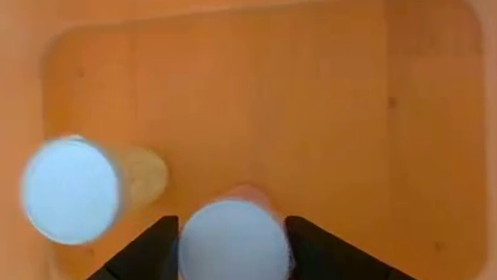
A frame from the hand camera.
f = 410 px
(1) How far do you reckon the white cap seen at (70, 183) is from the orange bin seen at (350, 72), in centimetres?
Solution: Approximately 11.0 cm
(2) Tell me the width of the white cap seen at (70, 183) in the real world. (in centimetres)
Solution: Approximately 2.6 cm
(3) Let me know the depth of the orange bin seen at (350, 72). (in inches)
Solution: Approximately 5.9 in
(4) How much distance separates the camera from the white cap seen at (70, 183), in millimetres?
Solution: Approximately 99 mm
